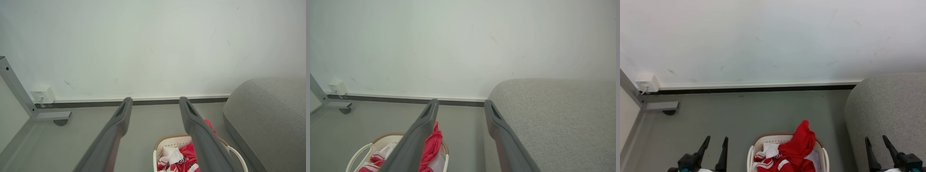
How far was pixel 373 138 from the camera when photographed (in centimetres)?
60.7

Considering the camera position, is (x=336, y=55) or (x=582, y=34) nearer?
(x=582, y=34)

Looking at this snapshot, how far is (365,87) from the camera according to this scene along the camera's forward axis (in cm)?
80.4

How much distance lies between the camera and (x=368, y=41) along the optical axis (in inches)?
24.32

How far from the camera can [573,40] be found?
52.8 centimetres

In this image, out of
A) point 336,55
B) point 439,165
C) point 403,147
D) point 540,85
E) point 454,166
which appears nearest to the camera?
point 403,147

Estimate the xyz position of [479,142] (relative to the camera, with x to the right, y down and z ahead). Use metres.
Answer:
(0.083, 0.242, 0.588)

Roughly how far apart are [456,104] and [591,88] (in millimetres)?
652

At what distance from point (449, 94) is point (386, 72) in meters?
0.415

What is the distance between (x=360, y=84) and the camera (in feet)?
2.596

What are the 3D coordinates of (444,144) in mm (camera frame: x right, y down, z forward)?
(-69, 177, 418)

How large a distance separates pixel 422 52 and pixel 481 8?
14.32 inches

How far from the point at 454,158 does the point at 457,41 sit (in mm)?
564

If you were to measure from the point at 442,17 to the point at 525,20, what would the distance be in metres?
0.375

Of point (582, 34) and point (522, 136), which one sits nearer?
point (522, 136)

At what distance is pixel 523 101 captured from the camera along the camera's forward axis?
1.019 ft

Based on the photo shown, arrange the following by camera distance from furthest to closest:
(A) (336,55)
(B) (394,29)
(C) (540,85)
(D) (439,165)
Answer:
(A) (336,55) → (B) (394,29) → (D) (439,165) → (C) (540,85)

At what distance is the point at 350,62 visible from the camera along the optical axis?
701 millimetres

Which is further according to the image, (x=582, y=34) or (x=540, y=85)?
(x=582, y=34)

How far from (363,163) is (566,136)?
0.581 m

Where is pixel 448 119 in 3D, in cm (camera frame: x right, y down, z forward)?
(-9.1, 15.2, 72.0)

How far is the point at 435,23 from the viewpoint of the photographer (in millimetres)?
545

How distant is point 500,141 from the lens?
71 millimetres
